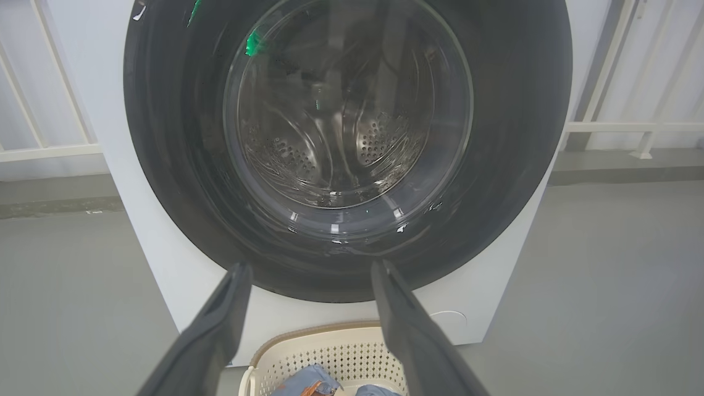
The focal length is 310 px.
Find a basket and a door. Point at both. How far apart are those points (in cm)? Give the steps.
Basket: pixel (320, 359), depth ~ 55.6 cm
Door: pixel (184, 155), depth ~ 35.3 cm
Offset in the image plane ~ 36.8 cm
Depth offset = 55.6 - 35.3 = 20.3 cm
Straight-line distance = sqrt(offset in the image plane**2 + depth offset**2) = sqrt(36.8**2 + 20.3**2) = 42.0 cm
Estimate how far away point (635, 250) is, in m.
0.895
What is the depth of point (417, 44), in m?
0.346
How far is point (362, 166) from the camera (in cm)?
46.3
